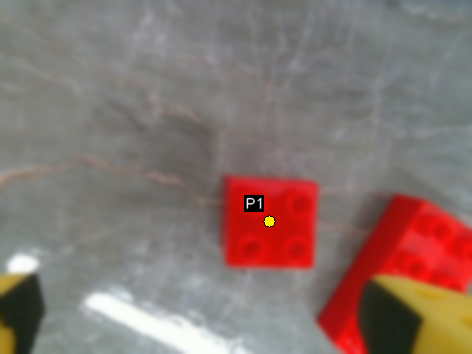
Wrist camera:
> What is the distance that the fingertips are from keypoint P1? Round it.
4cm
